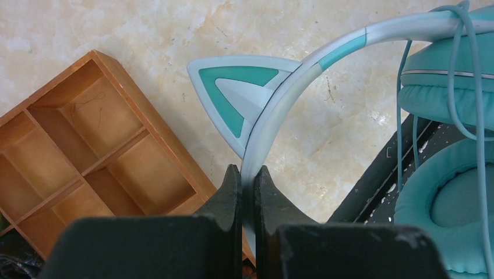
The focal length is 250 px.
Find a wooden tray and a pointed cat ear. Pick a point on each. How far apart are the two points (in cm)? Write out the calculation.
Wooden tray: at (108, 126), depth ≈ 28.8 cm
Pointed cat ear: at (237, 81), depth ≈ 11.5 cm
Gap in the image plane ≈ 15.8 cm
Depth gap = 28.8 − 11.5 = 17.3 cm
Distance = √(gap in the image plane² + depth gap²) = √(15.8² + 17.3²) = 23.4 cm
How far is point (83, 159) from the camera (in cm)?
26.6
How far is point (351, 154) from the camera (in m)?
0.305
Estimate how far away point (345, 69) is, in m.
0.295
